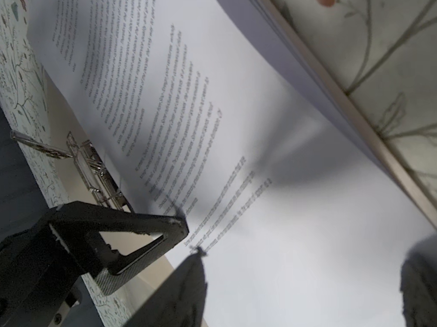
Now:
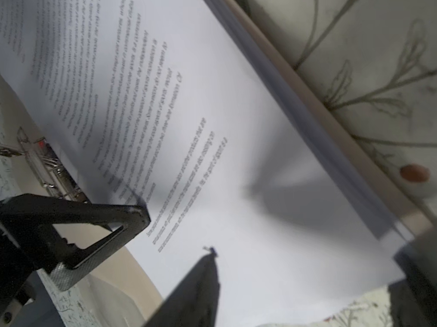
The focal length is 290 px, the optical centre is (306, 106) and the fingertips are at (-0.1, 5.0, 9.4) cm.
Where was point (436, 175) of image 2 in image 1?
out of view
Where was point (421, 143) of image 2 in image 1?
out of view
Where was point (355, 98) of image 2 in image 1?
[408, 131]
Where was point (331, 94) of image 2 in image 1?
[382, 124]
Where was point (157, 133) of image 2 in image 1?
[200, 155]
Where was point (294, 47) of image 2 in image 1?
[345, 75]
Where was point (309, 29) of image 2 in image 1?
[361, 59]
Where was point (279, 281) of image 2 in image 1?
[319, 304]
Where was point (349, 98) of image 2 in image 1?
[401, 130]
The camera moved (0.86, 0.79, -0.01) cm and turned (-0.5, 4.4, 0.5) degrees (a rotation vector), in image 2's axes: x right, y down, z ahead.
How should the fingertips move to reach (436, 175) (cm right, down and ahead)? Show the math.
Same point in image 1: out of view, so can't triangulate
Depth ≈ 7.9 cm
Right of the camera = (x - centre x) · depth / focal length = (436 - 306) · 7.9 / 290 = 3.5 cm
Down from the camera = (y - centre y) · depth / focal length = (175 - 106) · 7.9 / 290 = 1.9 cm
From the fingertips = (right, down, depth) - fingertips = (3.5, 1.9, 7.9) - (-0.1, 5.0, 9.4) = (3.6, -3.1, -1.5) cm
Would closing now pinch that exact spot? no
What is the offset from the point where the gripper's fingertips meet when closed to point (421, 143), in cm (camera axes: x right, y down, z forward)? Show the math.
Same point in image 1: out of view, so can't triangulate
Depth ≈ 7.9 cm
Right of the camera = (x - centre x) · depth / focal length = (421 - 306) · 7.9 / 290 = 3.1 cm
Down from the camera = (y - centre y) · depth / focal length = (143 - 106) · 7.9 / 290 = 1.0 cm
From the fingertips = (right, down, depth) - fingertips = (3.1, 1.0, 7.9) - (-0.1, 5.0, 9.4) = (3.2, -4.0, -1.5) cm
Would closing now pinch that exact spot? no
